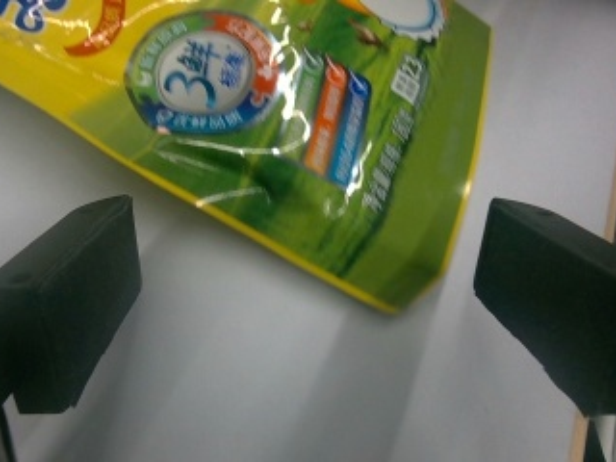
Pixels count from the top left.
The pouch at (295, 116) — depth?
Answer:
10.5 cm
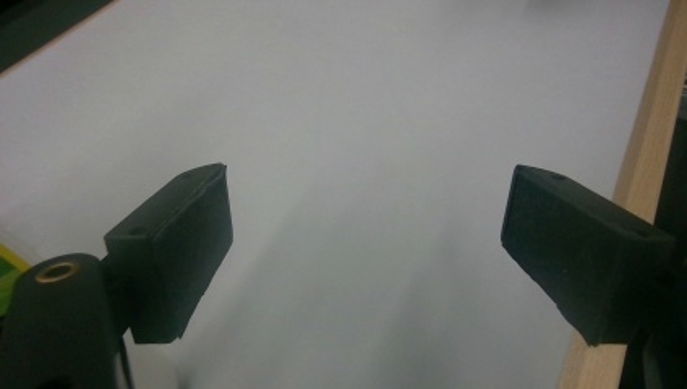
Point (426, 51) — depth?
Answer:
25.7 cm
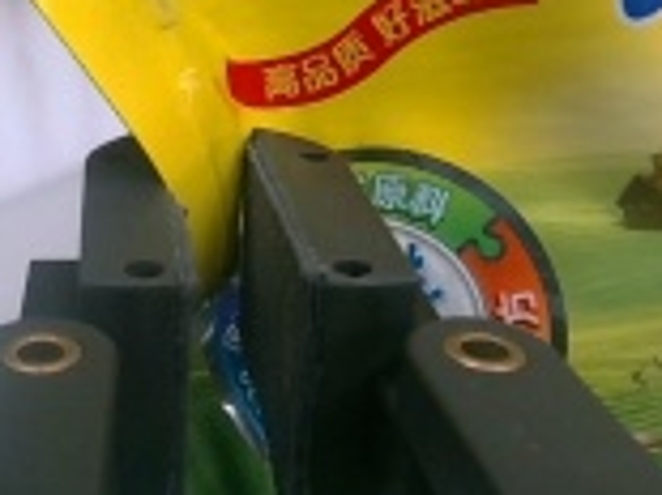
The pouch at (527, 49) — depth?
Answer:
10.5 cm
